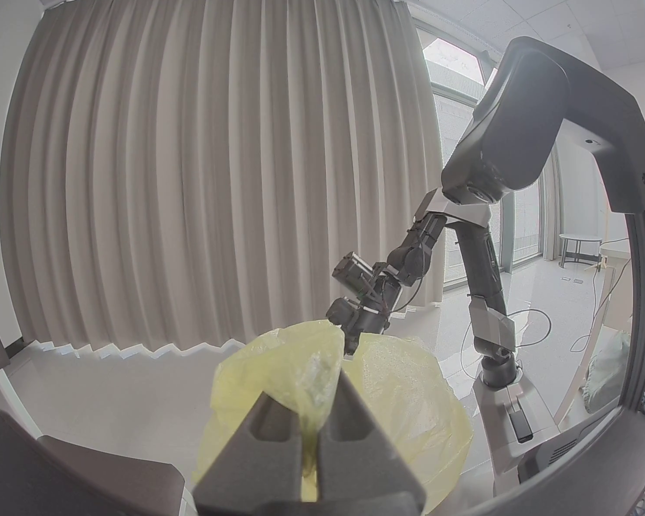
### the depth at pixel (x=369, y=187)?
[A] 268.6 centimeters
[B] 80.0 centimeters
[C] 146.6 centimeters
C

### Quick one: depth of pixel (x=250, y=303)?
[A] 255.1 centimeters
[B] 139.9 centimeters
B

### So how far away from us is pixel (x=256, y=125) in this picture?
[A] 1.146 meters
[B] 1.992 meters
A

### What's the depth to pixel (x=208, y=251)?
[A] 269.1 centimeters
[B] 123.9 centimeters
B

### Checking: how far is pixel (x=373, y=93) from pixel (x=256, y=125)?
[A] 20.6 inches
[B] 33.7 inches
B

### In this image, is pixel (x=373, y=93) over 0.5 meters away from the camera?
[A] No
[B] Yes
B

